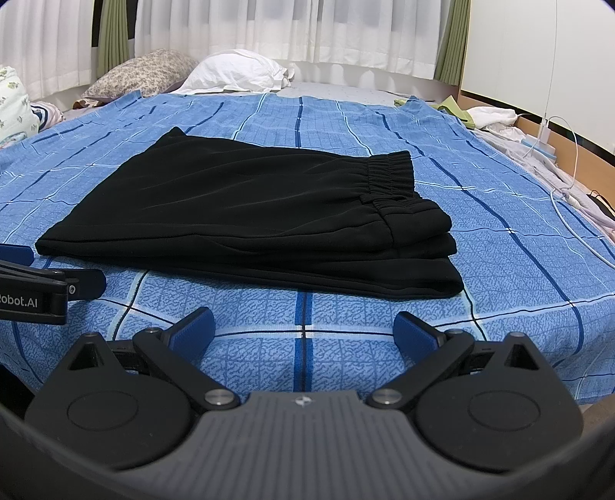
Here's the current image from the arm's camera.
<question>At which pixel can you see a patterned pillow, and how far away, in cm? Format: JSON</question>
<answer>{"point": [142, 73], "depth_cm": 97}</answer>
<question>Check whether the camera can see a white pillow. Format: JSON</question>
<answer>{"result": true}</answer>
